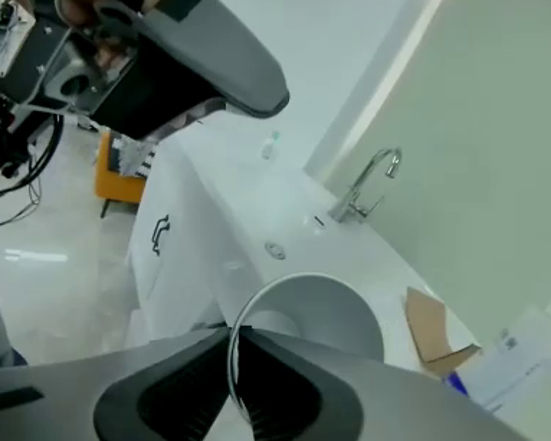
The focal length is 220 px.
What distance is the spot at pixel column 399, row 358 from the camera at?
0.303 m from the camera.
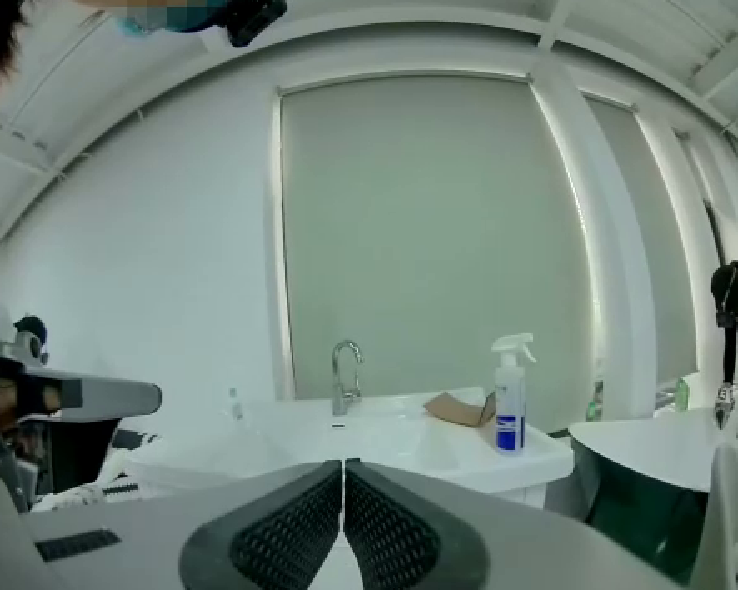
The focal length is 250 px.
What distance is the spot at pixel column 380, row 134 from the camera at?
1.263 m from the camera.
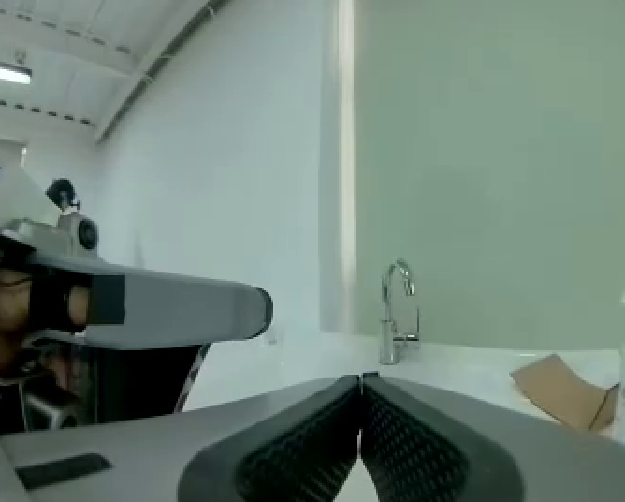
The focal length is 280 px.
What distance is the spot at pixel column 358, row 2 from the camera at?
1.021 m from the camera.
